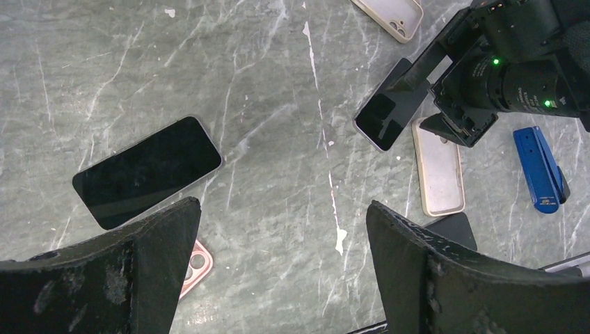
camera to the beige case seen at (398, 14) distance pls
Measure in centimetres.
Approx. 47.6 cm.

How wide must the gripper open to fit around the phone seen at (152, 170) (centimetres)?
Approx. 6.9 cm.

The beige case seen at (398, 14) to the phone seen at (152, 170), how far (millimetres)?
Approx. 432 mm.

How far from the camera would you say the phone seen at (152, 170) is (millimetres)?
Approx. 335 mm.

